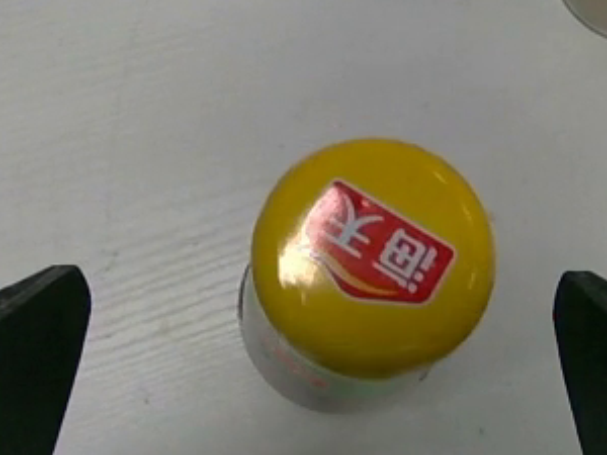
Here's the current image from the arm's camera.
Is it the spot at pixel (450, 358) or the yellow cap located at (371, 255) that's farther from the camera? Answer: the spot at pixel (450, 358)
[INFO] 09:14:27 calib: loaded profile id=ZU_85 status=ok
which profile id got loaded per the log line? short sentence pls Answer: The loaded profile id is ZU_85.
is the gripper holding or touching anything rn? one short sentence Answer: No, the gripper isn't holding or touching anything.
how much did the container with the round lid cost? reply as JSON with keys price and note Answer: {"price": null, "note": "can't tell the price from the photo"}
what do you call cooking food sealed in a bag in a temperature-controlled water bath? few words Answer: sous vide
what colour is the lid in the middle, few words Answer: yellow
